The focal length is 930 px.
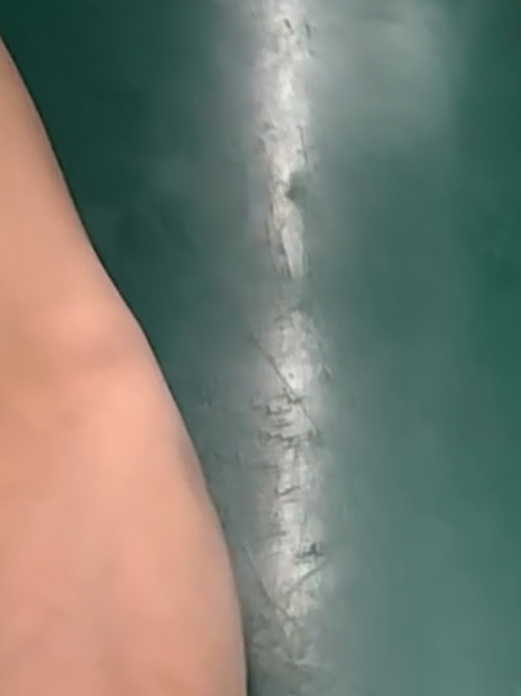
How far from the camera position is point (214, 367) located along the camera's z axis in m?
0.274

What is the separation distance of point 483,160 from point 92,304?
17.0cm

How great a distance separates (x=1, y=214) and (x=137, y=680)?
124mm

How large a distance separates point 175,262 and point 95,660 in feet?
0.486

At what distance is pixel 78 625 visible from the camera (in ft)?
0.549

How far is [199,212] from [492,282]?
0.096 m

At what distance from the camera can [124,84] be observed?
33.2 centimetres

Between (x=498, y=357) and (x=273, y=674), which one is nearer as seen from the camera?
(x=273, y=674)

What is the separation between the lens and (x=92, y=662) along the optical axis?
0.532 feet

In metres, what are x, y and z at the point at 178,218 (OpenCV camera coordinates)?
(-0.025, -0.041, 0.298)

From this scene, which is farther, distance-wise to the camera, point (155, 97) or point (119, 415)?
point (155, 97)

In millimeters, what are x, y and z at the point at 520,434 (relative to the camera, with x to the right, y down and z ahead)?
(77, 26, 266)

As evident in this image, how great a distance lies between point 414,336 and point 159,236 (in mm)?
85

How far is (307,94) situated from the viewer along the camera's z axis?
0.330 meters

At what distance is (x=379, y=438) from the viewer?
0.883 feet

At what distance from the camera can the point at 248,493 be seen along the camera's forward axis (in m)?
0.256

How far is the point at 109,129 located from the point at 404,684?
20.3 cm

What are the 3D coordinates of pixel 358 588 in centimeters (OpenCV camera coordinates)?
(2.6, 6.4, 24.4)

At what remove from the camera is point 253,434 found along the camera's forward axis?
0.265 m

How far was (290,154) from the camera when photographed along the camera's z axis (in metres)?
0.315

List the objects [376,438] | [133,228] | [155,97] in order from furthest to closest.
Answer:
[155,97] → [133,228] → [376,438]

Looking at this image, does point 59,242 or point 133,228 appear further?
point 133,228

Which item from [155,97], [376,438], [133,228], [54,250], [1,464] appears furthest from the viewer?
[155,97]
